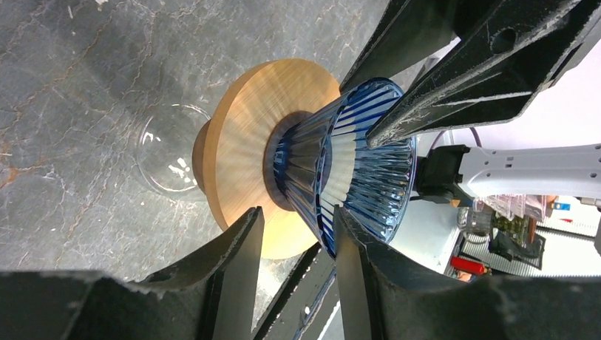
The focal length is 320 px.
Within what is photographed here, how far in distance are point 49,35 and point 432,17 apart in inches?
9.41

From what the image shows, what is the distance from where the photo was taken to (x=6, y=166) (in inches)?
7.96

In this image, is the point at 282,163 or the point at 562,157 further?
the point at 562,157

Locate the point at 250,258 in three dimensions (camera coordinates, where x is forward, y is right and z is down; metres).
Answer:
(0.107, -0.017, 0.030)

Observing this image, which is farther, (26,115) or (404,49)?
(26,115)

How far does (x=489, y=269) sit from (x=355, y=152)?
4.29 metres

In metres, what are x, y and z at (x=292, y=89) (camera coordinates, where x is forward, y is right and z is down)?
(0.180, -0.005, -0.045)

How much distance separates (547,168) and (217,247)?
0.43 metres

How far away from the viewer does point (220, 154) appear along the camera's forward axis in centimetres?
15.1

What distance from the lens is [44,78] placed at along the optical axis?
0.21m

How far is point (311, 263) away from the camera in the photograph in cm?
46.0

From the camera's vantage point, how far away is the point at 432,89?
14.4 cm

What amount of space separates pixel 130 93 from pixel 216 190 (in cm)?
15.4

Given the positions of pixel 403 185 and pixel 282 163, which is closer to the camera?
pixel 282 163

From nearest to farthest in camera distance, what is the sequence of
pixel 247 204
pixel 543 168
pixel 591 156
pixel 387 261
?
pixel 387 261 → pixel 247 204 → pixel 591 156 → pixel 543 168

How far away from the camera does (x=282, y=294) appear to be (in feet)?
1.38

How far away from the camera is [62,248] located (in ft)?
0.76

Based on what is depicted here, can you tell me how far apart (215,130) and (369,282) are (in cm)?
10.8

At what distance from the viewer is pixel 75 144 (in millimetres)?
228

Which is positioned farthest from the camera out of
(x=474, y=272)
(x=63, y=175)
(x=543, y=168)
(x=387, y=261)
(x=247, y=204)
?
(x=474, y=272)

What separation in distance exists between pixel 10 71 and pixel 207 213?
0.18 metres

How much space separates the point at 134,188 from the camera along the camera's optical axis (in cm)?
26.3

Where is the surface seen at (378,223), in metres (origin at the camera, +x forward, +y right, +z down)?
(0.191, 0.047, 0.032)
